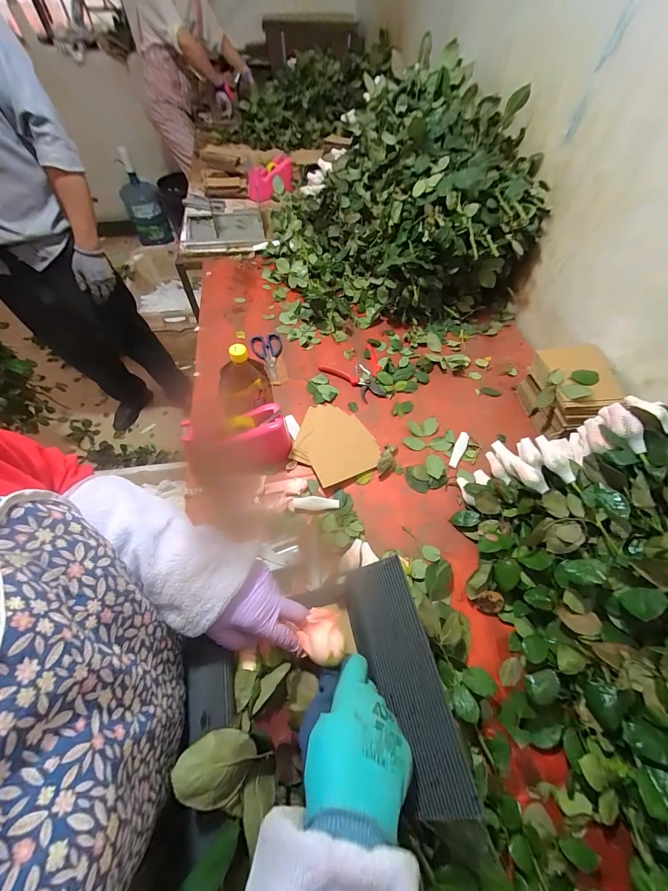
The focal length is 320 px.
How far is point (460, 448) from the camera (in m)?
0.699
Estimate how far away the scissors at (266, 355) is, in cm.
83.6
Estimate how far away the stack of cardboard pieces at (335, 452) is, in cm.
69.4
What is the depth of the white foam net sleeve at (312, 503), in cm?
63.3
